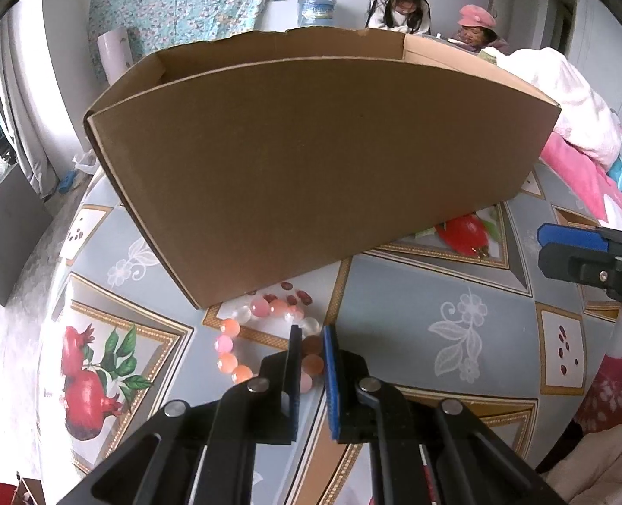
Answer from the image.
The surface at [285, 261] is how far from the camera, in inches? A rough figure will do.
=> 5 in
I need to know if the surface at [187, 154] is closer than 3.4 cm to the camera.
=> no
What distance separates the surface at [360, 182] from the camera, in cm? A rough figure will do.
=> 11 cm
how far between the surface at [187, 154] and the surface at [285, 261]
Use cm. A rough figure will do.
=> 7 cm
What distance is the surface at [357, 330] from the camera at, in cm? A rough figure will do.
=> 13 cm
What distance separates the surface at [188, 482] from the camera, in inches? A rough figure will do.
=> 2 in
